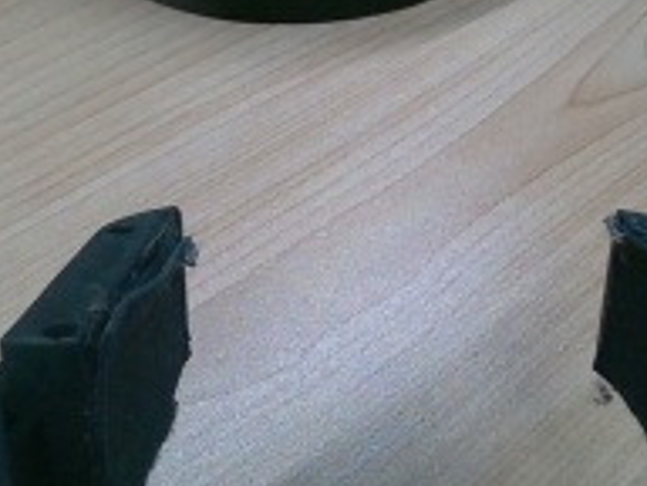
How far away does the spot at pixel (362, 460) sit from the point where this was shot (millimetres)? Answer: Estimated at 126 mm.
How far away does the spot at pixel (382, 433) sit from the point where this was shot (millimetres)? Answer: Estimated at 129 mm.
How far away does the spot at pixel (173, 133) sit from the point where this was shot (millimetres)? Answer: Estimated at 175 mm.
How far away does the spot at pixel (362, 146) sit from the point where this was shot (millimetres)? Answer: Estimated at 172 mm.
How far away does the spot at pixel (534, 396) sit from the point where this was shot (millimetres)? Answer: Estimated at 132 mm.
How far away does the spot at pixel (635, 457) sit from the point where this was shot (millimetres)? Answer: Estimated at 125 mm.
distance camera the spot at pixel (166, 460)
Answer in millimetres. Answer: The spot at pixel (166, 460) sits about 126 mm away.
